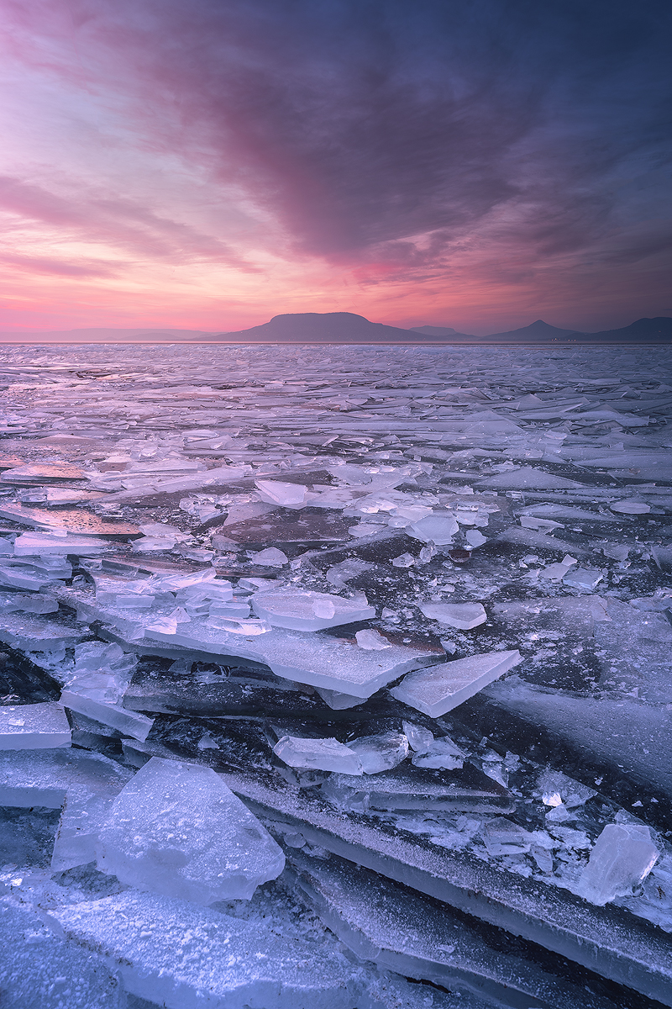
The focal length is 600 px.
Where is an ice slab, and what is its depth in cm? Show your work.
Location: (306, 657)
Opposite edges: (145, 632), (433, 660)
Size in the image = √((433 - 145)² + (660 - 632)²) = 289 px
Real size ≈ 100.5 cm
Distance = focal length · real size / size in the image = 600 · 100.5 / 289 = 208.7 cm
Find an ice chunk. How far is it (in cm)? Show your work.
Location: (186, 836)
Opposite edges: (110, 811), (281, 868)
Size in the image = √((281 - 110)² + (868 - 811)²) = 180 px
Real size ≈ 43.9 cm
Distance = focal length · real size / size in the image = 600 · 43.9 / 180 = 146.3 cm
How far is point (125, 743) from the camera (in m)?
1.773
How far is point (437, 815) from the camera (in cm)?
158.6
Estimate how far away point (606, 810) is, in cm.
158.3
